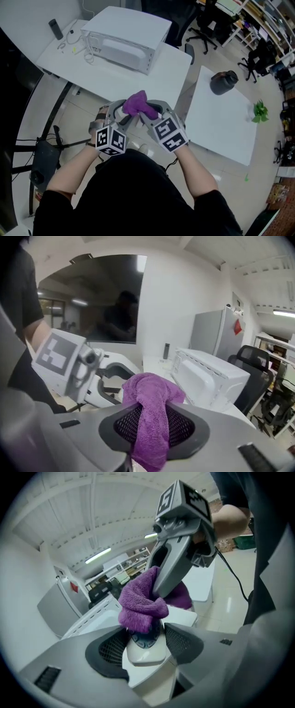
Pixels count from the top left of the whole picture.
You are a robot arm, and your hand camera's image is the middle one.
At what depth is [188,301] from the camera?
3.186ft

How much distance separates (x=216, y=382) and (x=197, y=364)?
0.453ft

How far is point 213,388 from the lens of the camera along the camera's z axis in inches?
9.04

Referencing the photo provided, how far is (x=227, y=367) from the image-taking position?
0.269m

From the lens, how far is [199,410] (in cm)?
6.1

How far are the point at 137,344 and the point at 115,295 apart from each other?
0.707 m

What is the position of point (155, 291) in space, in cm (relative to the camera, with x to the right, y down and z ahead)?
(9.5, -85.4, 92.3)

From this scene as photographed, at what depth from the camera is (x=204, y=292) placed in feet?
2.999

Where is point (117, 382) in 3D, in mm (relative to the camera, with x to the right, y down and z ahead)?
(-503, 476, 1236)

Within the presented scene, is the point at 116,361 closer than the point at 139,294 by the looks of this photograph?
Yes

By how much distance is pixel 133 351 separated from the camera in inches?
44.61

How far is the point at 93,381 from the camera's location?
0.374 ft

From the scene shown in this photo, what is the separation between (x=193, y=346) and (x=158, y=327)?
1.948 ft

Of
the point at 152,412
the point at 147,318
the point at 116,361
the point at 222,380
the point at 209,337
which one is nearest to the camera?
the point at 152,412

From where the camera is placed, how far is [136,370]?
0.163 m

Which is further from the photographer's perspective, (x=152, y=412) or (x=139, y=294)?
(x=139, y=294)

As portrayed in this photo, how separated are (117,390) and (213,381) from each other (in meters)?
1.394

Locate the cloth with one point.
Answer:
[152, 421]
